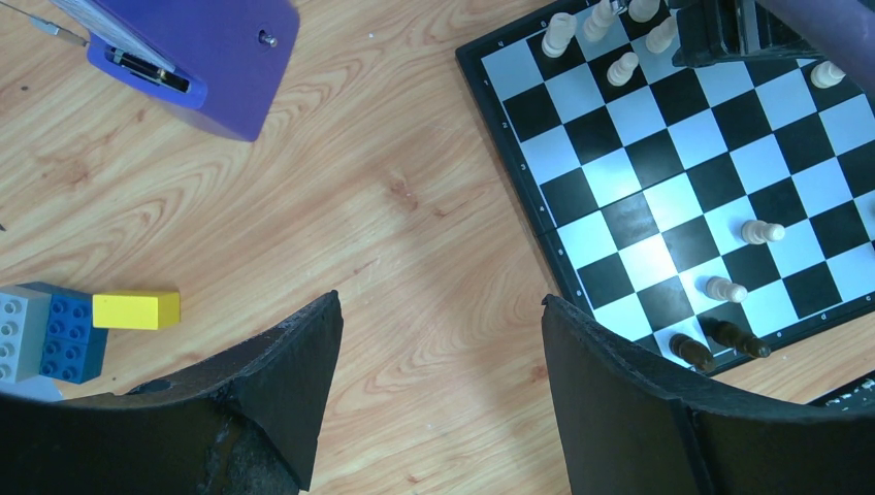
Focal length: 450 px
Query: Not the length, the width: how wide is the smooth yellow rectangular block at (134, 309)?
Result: About 1.1 in.
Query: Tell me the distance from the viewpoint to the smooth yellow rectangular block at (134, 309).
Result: About 12.7 in.
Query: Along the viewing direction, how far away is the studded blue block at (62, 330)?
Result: About 13.0 in.
